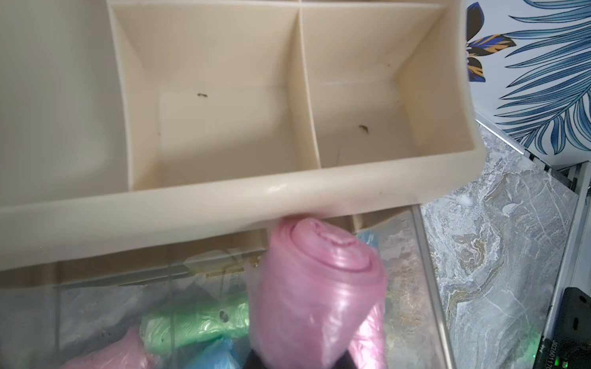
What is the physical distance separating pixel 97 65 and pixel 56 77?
0.040 feet

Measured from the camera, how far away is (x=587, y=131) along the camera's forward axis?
1.316 feet

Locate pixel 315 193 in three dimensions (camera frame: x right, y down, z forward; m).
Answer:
(0.006, 0.002, 0.076)

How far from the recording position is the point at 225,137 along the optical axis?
100 millimetres

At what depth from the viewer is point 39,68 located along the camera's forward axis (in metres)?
0.085

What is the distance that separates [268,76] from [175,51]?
0.033 meters

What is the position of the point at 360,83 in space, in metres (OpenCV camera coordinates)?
(0.028, -0.040, 0.113)

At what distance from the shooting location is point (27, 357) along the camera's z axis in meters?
0.255

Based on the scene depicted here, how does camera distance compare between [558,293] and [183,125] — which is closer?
[183,125]

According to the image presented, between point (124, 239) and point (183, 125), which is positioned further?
point (183, 125)

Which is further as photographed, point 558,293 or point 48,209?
point 558,293

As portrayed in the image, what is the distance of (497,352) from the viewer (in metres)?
0.315

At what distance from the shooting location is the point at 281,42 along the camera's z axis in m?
0.093

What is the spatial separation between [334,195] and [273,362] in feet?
0.160

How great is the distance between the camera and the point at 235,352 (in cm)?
25.4

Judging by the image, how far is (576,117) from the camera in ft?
1.307

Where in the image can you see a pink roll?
(317, 287)

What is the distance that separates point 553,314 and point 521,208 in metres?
0.136
